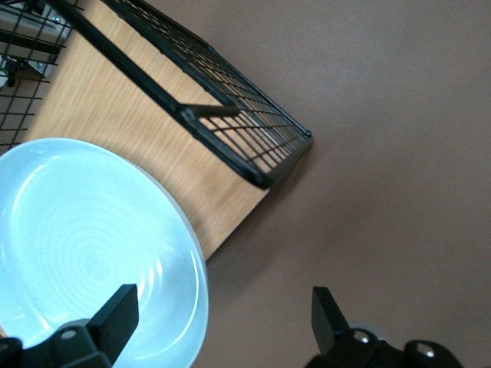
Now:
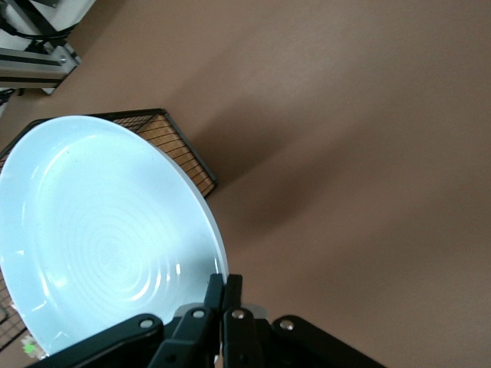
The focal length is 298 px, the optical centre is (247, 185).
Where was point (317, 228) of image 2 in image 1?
out of view
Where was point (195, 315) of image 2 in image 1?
on the gripper
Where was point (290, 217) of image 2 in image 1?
[450, 161]
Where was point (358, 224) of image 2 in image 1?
out of view
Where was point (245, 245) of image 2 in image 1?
[376, 232]
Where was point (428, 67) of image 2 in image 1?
out of view
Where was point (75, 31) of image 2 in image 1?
out of view
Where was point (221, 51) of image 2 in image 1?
out of view
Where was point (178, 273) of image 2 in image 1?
moved
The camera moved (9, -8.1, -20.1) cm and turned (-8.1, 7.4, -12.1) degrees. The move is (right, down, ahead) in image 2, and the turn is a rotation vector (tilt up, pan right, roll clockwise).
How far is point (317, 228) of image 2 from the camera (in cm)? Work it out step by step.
Same point in image 1: out of view, so can't triangulate
Depth by eye: about 50.2 cm
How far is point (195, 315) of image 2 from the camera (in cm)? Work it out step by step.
Same point in image 1: it moves with the camera, so can't triangulate
Depth by eye: about 11.7 cm
